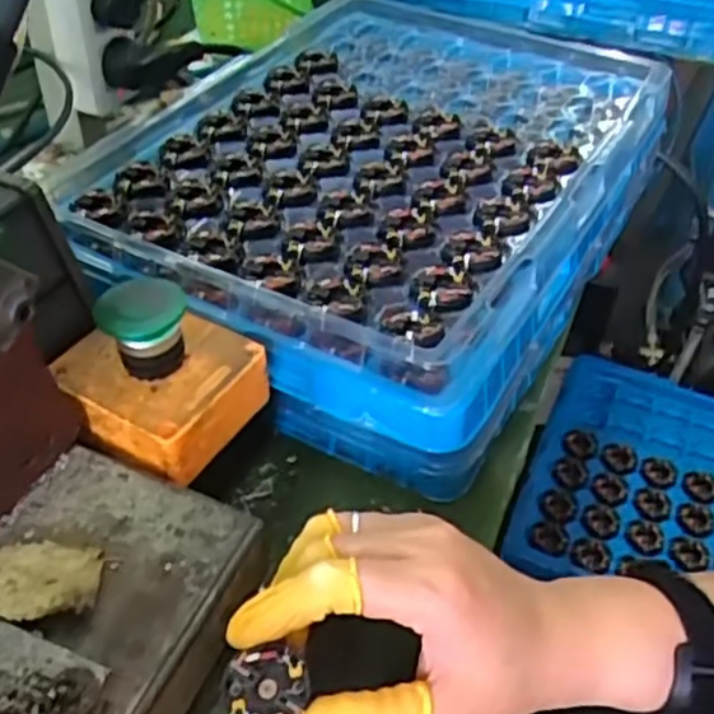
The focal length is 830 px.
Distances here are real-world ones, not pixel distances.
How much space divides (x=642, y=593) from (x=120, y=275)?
0.981 feet

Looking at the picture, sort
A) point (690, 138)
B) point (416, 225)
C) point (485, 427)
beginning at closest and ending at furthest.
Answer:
point (485, 427) → point (416, 225) → point (690, 138)

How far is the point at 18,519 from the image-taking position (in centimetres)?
33.5

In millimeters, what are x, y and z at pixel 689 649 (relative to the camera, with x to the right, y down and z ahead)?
(140, 123, 355)

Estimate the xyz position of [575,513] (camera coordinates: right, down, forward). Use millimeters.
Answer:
(196, 140, 750)

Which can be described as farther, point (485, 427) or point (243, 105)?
point (243, 105)

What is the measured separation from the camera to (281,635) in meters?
0.30

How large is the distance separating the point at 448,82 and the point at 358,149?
0.432 ft

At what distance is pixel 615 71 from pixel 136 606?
1.684 feet

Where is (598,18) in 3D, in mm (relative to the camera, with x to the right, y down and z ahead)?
(236, -330, 799)

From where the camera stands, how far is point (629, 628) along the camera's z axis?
0.35 meters

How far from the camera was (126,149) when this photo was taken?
51.0 cm

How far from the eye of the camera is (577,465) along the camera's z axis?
78.8 centimetres

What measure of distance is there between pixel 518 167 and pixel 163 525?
1.005ft

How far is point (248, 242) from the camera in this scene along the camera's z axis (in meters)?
0.45

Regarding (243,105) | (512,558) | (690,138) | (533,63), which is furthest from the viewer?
(690,138)

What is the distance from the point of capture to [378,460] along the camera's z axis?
0.41 m

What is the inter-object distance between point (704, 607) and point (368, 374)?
0.18m

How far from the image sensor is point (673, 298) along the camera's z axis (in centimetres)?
111.7

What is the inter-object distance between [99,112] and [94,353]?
0.28 metres

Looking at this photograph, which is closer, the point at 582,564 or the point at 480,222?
the point at 480,222

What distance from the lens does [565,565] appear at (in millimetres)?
701
